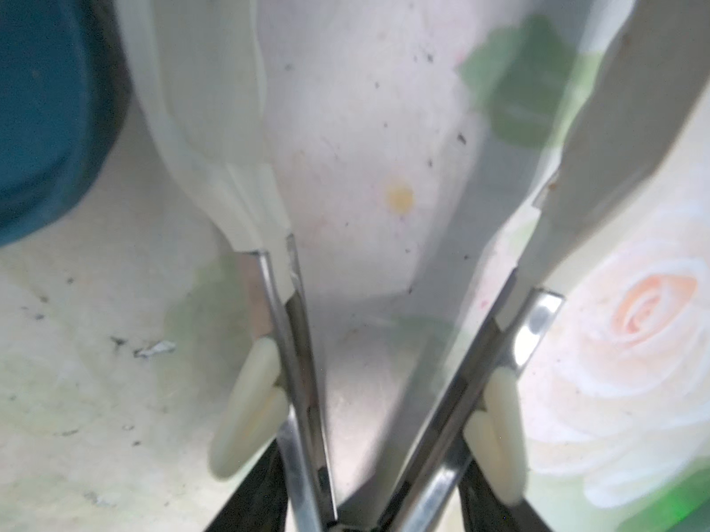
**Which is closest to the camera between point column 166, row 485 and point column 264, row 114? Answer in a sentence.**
Point column 264, row 114 is in front.

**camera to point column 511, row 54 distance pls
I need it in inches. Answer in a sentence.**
It's 3.0 inches away.

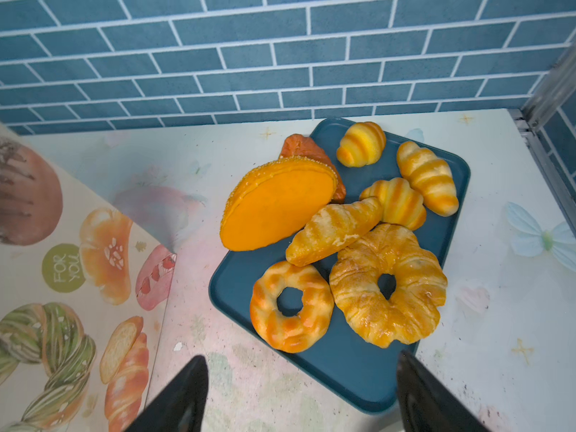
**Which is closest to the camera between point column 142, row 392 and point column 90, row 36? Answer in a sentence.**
Point column 142, row 392 is in front.

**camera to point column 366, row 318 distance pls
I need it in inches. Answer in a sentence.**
It's 10.5 inches away.

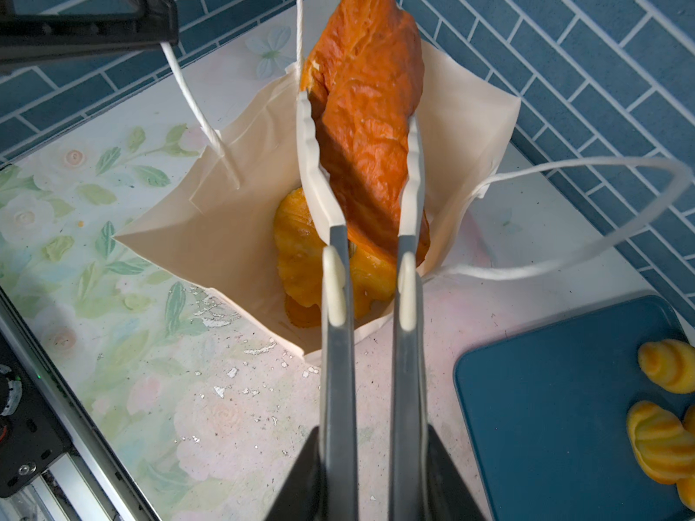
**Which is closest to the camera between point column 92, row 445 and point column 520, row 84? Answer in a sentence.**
Point column 92, row 445 is in front.

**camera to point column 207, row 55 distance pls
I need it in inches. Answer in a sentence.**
It's 20.6 inches away.

